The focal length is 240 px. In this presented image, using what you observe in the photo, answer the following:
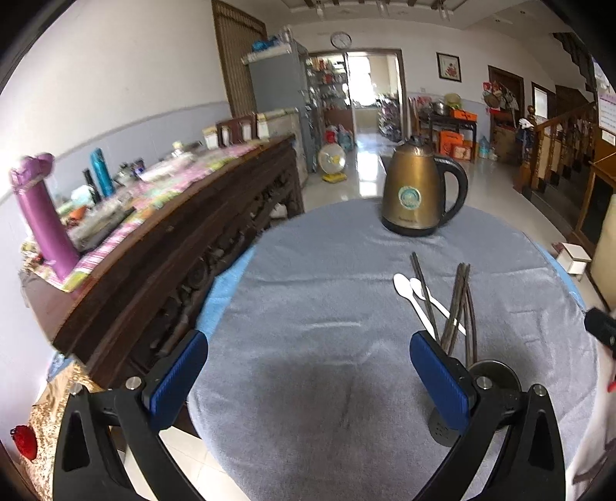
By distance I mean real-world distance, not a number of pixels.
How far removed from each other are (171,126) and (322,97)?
328.4 cm

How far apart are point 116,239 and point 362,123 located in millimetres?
5228

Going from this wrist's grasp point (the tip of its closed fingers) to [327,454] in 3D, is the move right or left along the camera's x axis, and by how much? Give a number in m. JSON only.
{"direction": "right", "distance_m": 0.023}

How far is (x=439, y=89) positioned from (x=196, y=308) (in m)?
4.880

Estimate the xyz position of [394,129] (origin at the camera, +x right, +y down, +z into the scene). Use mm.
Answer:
(1786, -2781, 4064)

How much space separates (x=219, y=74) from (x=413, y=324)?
8.540 feet

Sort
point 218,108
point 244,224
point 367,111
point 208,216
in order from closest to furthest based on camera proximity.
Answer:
1. point 208,216
2. point 244,224
3. point 218,108
4. point 367,111

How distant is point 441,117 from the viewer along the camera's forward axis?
2.742 m

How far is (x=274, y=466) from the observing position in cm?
20.2

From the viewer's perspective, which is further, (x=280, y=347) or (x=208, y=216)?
(x=208, y=216)

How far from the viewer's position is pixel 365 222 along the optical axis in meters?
0.595

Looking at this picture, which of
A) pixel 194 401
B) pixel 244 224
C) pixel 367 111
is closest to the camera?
pixel 194 401

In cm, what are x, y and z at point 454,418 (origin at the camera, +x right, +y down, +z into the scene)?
(5.3, 5.5, 5.9)

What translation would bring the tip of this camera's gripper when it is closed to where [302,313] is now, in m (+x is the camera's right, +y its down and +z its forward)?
(-0.007, 0.046, 0.258)

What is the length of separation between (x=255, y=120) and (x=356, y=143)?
3.514m

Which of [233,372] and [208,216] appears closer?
[233,372]

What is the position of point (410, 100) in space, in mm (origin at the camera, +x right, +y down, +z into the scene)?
(1877, -2992, 3223)

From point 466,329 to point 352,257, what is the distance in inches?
10.69

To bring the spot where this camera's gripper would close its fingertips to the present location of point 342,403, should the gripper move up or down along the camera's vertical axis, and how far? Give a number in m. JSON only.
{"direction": "down", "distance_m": 0.142}

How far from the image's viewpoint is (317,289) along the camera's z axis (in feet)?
1.409

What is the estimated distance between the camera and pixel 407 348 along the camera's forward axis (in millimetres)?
307

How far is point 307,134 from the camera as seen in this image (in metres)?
2.540

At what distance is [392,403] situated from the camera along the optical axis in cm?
24.8

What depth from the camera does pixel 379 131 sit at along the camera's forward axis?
4.370 m

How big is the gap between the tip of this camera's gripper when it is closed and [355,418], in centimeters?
20.0

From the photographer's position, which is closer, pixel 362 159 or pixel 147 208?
pixel 147 208

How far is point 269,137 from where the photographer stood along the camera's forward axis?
829 millimetres
